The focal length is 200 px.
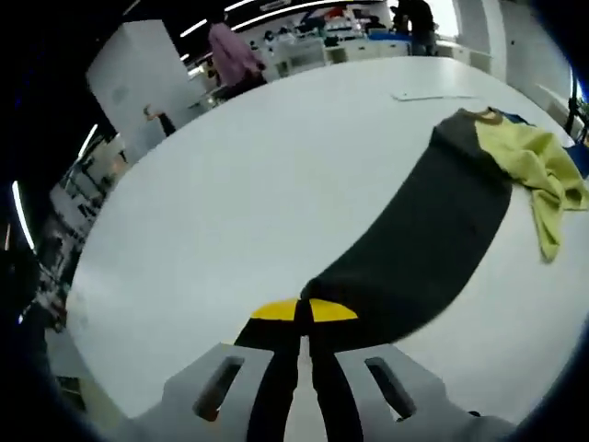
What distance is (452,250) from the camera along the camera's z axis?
126 mm

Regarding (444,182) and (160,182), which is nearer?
(444,182)

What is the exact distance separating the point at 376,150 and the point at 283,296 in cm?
21.4

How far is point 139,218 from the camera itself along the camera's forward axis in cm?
37.0

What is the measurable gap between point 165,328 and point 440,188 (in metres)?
0.359

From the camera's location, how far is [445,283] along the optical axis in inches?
4.52

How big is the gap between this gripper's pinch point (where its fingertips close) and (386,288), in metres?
0.065

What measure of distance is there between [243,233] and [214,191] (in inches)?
5.00

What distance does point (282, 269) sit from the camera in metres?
0.180

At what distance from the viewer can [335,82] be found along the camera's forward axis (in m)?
0.492

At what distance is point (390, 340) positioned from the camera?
0.358ft

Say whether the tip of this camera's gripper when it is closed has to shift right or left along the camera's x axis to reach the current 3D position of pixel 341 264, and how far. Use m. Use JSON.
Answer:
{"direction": "right", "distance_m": 0.034}

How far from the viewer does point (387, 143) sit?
0.245 meters

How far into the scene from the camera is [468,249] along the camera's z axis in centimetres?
12.1

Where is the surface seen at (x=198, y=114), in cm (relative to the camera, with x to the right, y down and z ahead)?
(-132.3, -128.9, 197.5)

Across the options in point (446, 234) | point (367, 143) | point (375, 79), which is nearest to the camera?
point (446, 234)

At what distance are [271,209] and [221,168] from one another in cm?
18.3

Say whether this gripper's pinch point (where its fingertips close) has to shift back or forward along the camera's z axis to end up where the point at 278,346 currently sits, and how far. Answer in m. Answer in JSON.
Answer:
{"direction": "back", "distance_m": 0.059}

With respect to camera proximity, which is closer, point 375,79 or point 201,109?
point 375,79

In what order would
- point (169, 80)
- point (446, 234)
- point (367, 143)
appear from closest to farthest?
point (446, 234) → point (367, 143) → point (169, 80)

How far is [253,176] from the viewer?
0.945 feet

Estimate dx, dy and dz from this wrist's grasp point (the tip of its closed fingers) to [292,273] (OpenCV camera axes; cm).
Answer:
(-0.7, 0.2, 5.0)

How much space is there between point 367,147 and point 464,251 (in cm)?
18.6

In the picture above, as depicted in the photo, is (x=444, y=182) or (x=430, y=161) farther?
(x=430, y=161)

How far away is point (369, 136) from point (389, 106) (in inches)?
5.04

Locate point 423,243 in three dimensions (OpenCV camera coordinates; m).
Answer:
(0.101, 0.023, 0.140)

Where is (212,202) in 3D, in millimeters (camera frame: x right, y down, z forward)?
(-143, -23, 284)
